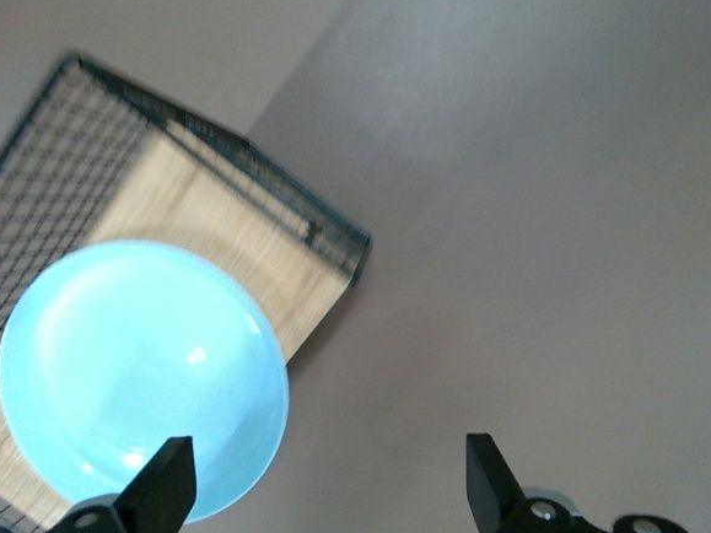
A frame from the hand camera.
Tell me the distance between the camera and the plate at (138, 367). 30.9 cm
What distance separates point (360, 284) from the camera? 45.6 cm
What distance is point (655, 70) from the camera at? 41.5 cm
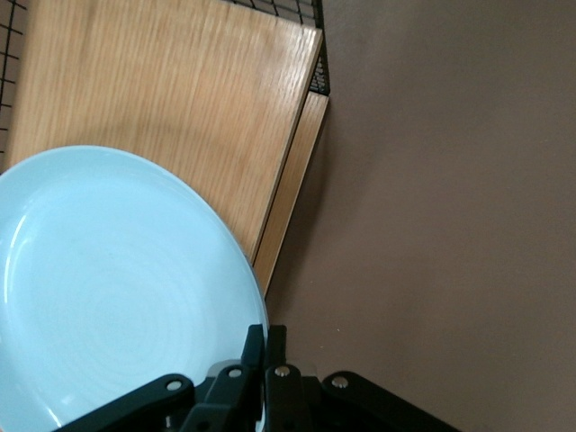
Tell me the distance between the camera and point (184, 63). 17.3 cm
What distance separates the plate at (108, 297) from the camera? 17.4 cm
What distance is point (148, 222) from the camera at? 16.2 cm
